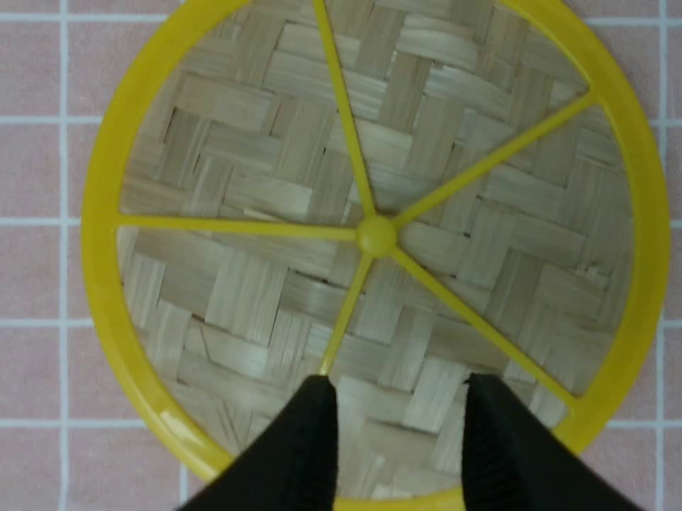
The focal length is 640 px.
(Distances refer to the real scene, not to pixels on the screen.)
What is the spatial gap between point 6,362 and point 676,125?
0.889 ft

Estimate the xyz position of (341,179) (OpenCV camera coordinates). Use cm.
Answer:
(0.0, -2.6, 21.9)

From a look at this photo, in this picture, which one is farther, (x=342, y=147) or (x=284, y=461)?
(x=342, y=147)

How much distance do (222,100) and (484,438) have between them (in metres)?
0.168

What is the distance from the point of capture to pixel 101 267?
235 millimetres

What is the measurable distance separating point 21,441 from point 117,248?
0.285ft

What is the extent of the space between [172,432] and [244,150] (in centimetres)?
10.3

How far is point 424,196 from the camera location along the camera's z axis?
0.218 metres

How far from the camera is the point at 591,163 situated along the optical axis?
223 mm

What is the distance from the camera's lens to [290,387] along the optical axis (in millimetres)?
225

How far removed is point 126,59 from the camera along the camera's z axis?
252 millimetres

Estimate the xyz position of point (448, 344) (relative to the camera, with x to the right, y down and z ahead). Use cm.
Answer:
(3.7, 3.1, 21.9)

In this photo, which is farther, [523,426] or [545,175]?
[545,175]

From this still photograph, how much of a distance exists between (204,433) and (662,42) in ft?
0.743

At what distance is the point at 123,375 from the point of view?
0.773 feet

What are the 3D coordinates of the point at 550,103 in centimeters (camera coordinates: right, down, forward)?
(7.4, -5.4, 22.4)

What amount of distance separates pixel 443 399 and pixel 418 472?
0.095ft

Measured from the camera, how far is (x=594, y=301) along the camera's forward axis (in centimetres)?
22.2

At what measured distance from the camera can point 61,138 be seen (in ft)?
0.827

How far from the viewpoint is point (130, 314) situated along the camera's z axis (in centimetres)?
23.4

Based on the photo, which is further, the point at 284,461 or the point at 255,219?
the point at 255,219
